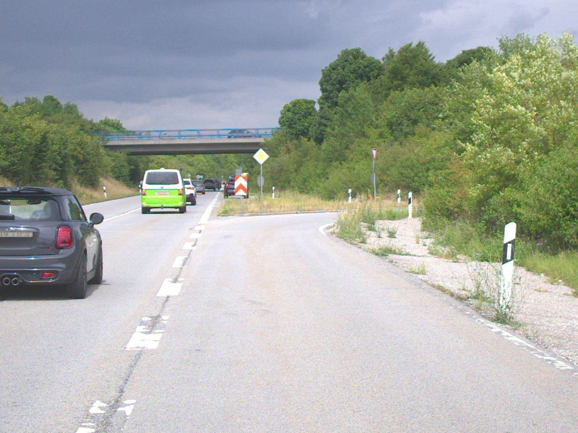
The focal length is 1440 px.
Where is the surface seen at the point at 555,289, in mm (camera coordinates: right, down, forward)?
(3909, 1062, 21137)

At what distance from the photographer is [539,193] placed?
2876cm

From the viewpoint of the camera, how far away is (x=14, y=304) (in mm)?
16686

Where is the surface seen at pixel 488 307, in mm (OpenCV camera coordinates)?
(2328, 1054, 16777)

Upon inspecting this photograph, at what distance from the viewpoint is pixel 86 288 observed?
55.4 feet

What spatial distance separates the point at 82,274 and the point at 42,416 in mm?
7926

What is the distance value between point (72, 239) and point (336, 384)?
7.24 m

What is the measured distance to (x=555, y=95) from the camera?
3295 cm

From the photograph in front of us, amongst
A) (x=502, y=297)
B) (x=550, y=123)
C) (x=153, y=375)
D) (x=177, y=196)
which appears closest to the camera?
(x=153, y=375)

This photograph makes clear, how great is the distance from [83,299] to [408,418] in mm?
8743

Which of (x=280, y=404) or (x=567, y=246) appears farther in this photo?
(x=567, y=246)

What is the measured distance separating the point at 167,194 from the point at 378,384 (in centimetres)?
5159

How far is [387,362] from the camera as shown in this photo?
457 inches

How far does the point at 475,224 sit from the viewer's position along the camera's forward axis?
38.1 metres

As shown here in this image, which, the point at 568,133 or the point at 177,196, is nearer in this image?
the point at 568,133

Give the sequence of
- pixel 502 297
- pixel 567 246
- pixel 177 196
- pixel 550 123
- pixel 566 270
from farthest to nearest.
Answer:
pixel 177 196
pixel 550 123
pixel 567 246
pixel 566 270
pixel 502 297

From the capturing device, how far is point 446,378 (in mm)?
10639

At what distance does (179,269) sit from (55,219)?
5.91m

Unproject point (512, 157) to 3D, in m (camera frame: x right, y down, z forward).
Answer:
(5.26, -1.38, 33.94)

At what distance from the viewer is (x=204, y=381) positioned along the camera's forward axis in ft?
34.4

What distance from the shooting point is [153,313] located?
51.0 feet

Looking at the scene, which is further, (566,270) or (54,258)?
(566,270)

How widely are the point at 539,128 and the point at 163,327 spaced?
68.0 ft
